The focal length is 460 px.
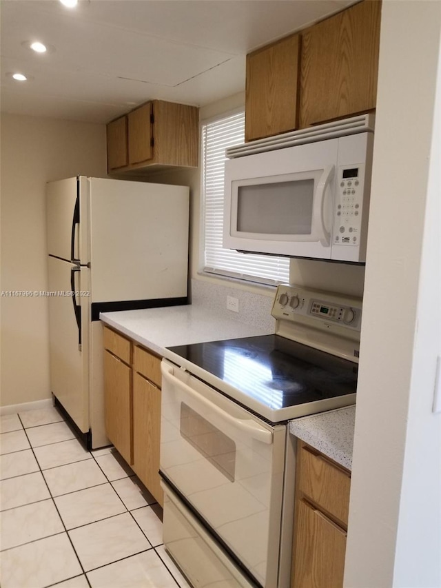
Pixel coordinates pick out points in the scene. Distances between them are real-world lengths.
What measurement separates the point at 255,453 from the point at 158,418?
35.0 inches

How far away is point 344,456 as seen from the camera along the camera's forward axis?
1.19m

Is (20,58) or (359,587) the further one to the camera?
(20,58)

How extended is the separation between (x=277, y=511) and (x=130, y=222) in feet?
6.50

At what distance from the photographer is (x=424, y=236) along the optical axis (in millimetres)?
834

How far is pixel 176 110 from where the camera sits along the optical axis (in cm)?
282

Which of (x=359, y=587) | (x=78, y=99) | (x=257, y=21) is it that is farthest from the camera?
(x=78, y=99)

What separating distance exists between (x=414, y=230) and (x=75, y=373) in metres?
2.62

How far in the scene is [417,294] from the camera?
2.78 ft

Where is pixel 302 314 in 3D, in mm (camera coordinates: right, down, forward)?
(375, 94, 2088)

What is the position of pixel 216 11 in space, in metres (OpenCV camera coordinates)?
(-0.02, -1.00, 1.62)

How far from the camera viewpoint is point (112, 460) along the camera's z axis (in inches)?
114

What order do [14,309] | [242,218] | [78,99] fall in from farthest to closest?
[14,309] > [78,99] > [242,218]

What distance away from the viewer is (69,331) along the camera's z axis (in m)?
3.03

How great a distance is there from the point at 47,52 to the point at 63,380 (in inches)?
83.4

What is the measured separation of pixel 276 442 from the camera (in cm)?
137

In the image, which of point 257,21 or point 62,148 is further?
point 62,148

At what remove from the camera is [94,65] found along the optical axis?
7.20ft

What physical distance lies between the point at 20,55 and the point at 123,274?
129cm

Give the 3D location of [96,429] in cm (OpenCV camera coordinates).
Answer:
(-81, 88, 297)

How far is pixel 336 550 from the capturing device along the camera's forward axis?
126 centimetres

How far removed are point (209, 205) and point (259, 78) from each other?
1141mm

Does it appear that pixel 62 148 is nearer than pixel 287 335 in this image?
No
